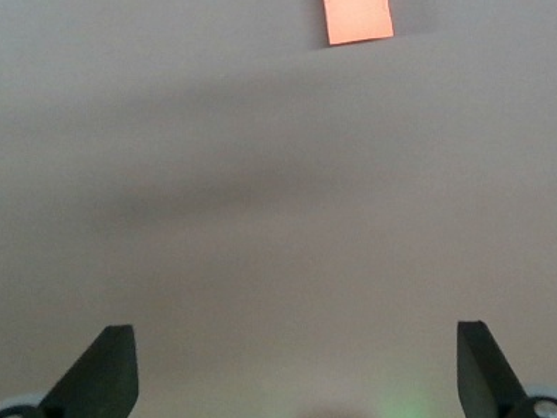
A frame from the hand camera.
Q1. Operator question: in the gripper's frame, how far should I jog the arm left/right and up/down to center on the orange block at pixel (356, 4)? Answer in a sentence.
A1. Move the gripper 3.5 cm to the right and 13.8 cm up.

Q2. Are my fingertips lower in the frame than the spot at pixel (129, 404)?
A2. No.

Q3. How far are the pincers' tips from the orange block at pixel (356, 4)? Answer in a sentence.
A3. That's about 39.5 cm.

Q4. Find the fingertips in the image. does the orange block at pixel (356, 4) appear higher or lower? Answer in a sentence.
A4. The orange block at pixel (356, 4) is higher in the image.

